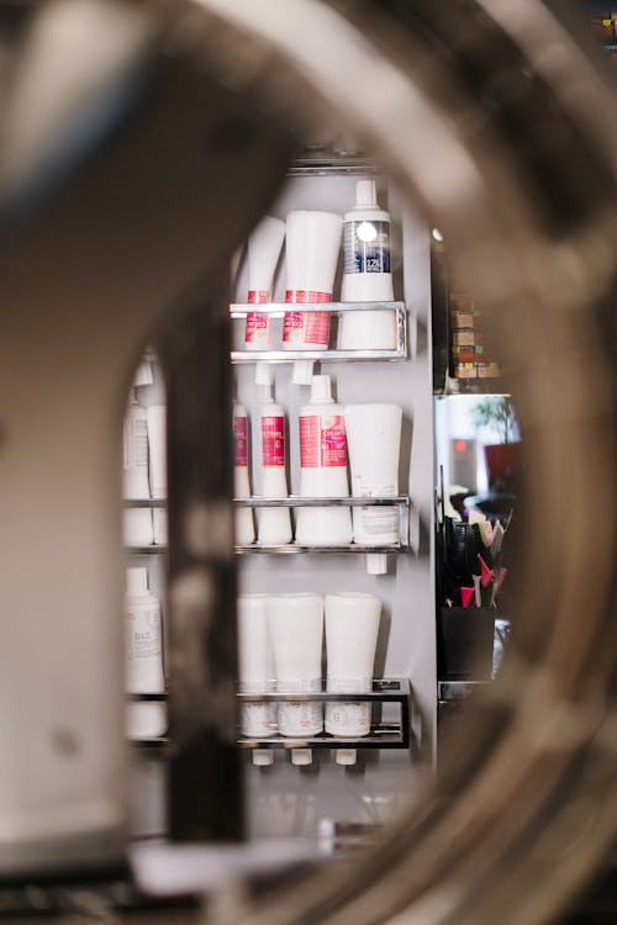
The black container at (x=464, y=643) — how wide is it in reality? No need to be exact. Say it as you would aloud.
Eight centimetres
Longest visible extent of the white cylindrical container at (x=143, y=655)? No need to be exact. Say it as you would aloud.
Twenty-four centimetres
